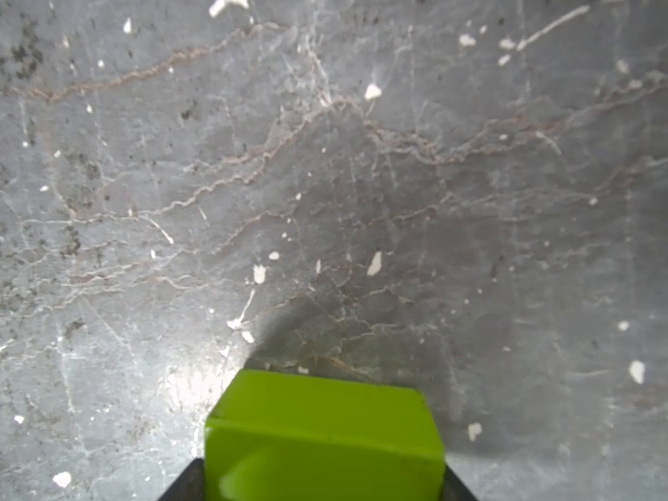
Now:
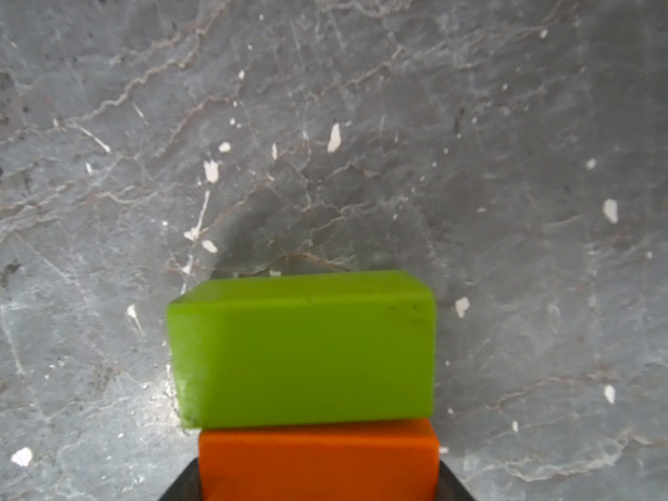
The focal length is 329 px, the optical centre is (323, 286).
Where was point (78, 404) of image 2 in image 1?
[115, 446]
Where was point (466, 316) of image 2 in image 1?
[477, 440]
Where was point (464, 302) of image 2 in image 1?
[476, 427]
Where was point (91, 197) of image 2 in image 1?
[151, 278]
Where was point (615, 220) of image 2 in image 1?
[640, 381]
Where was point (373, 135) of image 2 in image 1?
[412, 267]
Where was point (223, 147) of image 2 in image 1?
[273, 255]
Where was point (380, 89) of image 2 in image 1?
[425, 228]
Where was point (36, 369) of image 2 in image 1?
[84, 410]
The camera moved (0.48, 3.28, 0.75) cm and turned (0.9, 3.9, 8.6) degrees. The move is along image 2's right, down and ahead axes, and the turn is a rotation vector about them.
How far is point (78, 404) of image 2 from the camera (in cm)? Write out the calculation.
In image 1: (115, 446)
Lens distortion: small, but non-square pixels can throw off triangulation
Depth by eye ≈ 10.9 cm
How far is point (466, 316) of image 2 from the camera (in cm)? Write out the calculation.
In image 1: (477, 440)
Lens distortion: small, but non-square pixels can throw off triangulation
Depth by eye ≈ 10.4 cm
